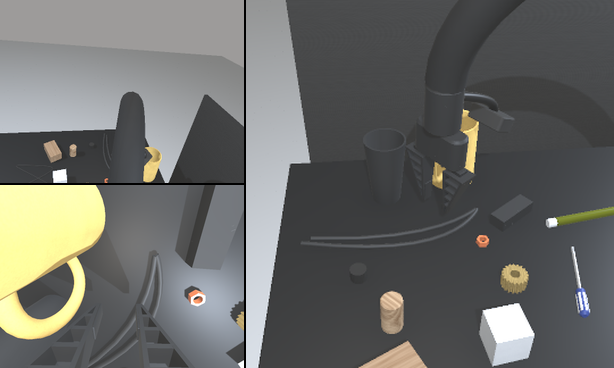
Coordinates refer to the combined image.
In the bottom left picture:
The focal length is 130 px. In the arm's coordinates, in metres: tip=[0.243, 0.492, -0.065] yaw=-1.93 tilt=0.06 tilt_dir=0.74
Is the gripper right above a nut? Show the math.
Nut: at (197, 300)
Spot straight below the gripper: (121, 297)
Gap right in the image ≈ 0.093 m
Gap up in the image ≈ 0.002 m
Image right, in the arm's axes = (cos(yaw), sin(yaw)) = (cos(-1.93), sin(-1.93)) = (-0.352, -0.936)
Image up, in the arm's axes = (-sin(yaw), cos(yaw)) = (0.936, -0.352)
Move = gap right × image right + gap up × image up = 0.093 × (-0.352, -0.936) + 0.002 × (0.936, -0.352) = (-0.031, -0.088) m
Target = tip + move = (0.243, 0.492) + (-0.031, -0.088) = (0.212, 0.404) m
Length of the move = √((-0.031)² + (-0.088)²) = 0.093 m
Lined up (within 0.02 m)? 0.093 ≥ 0.02, so no
